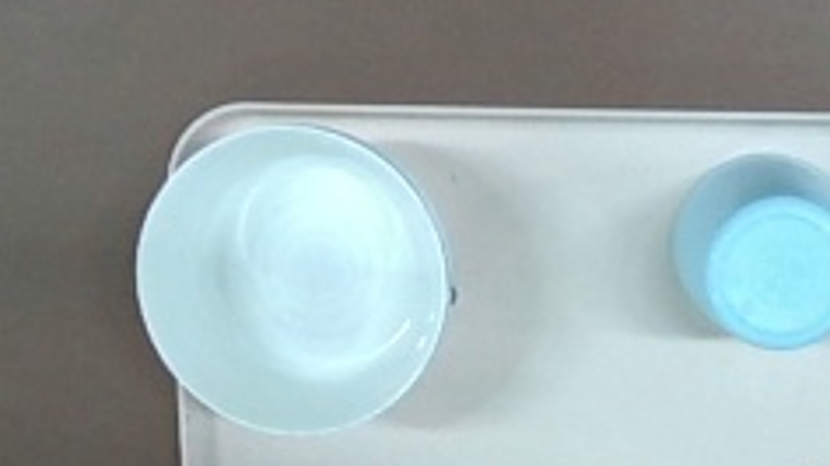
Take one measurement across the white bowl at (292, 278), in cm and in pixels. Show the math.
True size ≈ 11.9 cm
Edge pixels: (294, 127), (294, 432)
Size in the image = 432 - 127 = 305 px
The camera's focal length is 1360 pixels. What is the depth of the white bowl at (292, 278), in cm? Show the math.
Distance = focal length · true size / size in the image = 1360 · 11.9 / 305 = 53.1 cm
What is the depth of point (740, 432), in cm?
58.7
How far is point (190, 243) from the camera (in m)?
0.531
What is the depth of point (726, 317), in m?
0.487
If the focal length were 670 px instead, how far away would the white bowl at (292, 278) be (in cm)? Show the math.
Distance = focal length · true size / size in the image = 670 · 11.9 / 305 = 26.1 cm
